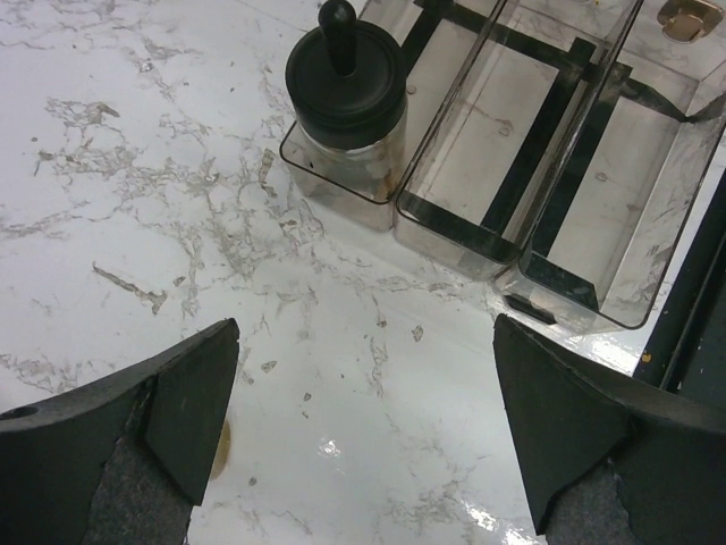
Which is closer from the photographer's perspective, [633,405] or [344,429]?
[633,405]

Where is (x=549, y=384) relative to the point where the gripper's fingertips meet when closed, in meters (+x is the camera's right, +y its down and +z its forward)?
(0.043, 0.007, -0.046)

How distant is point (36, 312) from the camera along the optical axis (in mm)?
316

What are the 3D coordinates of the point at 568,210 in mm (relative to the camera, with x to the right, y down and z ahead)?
(144, -46, 321)

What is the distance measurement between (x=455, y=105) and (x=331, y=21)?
175mm

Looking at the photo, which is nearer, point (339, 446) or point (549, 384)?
point (549, 384)

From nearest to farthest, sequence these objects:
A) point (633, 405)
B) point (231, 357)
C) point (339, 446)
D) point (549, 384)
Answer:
point (633, 405) → point (549, 384) → point (231, 357) → point (339, 446)

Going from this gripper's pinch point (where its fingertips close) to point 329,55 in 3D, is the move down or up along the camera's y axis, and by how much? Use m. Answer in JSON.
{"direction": "up", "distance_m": 0.122}

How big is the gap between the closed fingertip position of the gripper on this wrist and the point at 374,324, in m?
0.160

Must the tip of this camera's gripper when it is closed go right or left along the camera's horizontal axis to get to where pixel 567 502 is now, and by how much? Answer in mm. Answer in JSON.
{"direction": "right", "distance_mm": 44}

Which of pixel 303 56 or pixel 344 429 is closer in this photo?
pixel 303 56

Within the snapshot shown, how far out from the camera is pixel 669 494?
6.3 cm

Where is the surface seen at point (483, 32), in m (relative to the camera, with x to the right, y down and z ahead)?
(0.091, -0.192, 0.351)

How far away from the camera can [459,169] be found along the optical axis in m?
0.329

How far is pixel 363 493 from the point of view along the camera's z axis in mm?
286

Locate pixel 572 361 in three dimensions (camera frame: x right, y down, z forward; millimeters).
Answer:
(47, 20, 103)

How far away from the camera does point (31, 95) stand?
1.155ft

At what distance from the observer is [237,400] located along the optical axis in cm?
30.0

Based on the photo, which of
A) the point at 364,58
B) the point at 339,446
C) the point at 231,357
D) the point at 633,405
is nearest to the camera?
the point at 633,405

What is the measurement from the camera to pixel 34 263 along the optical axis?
1.061ft

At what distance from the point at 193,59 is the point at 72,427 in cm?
36.1

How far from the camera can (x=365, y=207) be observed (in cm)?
27.7

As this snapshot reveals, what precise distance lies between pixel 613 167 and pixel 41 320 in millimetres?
430

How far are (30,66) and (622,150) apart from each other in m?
0.471

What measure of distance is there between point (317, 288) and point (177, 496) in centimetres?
21.6

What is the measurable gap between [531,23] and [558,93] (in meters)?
0.065

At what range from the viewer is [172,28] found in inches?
14.22
